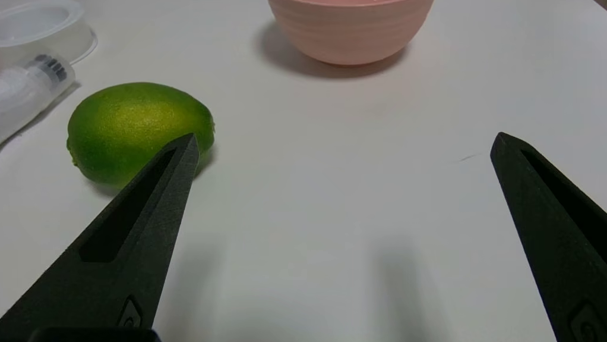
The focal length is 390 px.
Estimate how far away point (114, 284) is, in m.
0.070
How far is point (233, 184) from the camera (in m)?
0.255
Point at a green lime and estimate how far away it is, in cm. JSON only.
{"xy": [136, 115], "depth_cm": 21.9}
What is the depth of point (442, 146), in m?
0.273
